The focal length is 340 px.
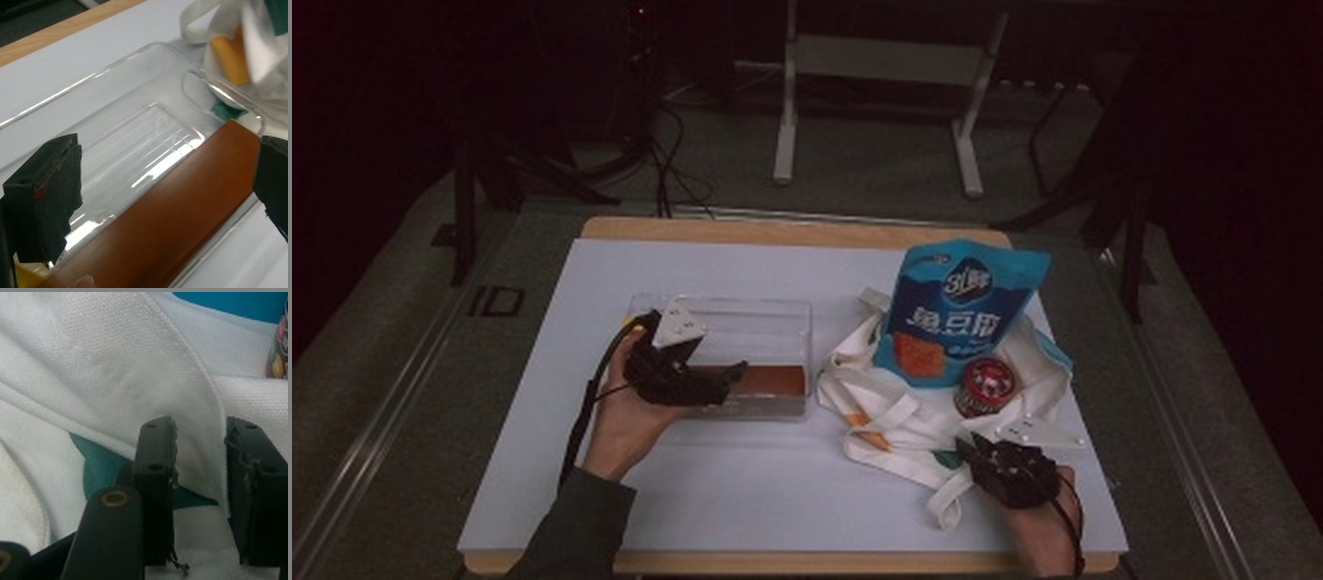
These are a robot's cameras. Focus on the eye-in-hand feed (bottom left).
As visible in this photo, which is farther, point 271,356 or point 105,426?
point 271,356

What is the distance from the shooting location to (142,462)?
0.078m

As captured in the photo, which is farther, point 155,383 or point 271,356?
point 271,356

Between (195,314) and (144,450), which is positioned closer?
(144,450)

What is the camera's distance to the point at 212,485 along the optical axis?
0.097m

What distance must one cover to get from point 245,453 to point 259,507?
0.043 feet

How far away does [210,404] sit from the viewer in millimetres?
90

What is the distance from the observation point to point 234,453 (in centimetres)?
8.4

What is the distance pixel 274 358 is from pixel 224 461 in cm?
6.5

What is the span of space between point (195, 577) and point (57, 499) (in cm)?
4.6

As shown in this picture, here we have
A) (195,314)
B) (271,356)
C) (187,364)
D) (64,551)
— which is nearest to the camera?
(64,551)

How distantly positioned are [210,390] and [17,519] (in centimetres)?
6.4

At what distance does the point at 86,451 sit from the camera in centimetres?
11.1

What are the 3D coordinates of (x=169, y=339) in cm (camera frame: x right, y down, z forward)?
(0.7, -2.6, 8.9)

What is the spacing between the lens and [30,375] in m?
0.111

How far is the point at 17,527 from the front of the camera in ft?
0.317

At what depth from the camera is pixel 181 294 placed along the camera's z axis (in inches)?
6.96

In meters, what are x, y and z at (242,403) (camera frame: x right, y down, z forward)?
(0.028, -0.009, 0.094)

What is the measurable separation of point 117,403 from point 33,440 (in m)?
0.034

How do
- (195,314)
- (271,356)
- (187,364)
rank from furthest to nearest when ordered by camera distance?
(195,314) > (271,356) > (187,364)

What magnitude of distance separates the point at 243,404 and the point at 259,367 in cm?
6.8

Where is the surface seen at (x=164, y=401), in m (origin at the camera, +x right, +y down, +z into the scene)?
(0.006, -0.010, 0.097)

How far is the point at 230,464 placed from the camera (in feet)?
0.281
